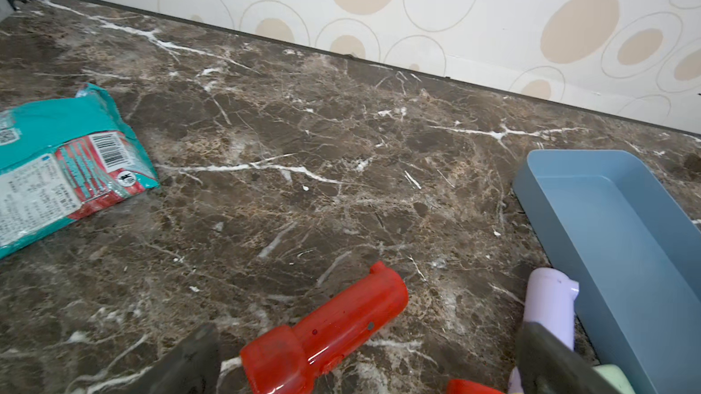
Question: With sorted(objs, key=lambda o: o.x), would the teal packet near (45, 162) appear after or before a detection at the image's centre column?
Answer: Before.

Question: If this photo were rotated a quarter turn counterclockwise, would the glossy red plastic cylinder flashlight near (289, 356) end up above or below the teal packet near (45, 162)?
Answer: Above.

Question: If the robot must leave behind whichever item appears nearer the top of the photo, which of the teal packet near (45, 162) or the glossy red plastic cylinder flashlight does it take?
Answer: The glossy red plastic cylinder flashlight.

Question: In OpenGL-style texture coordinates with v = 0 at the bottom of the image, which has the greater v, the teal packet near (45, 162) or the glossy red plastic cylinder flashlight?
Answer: The teal packet.

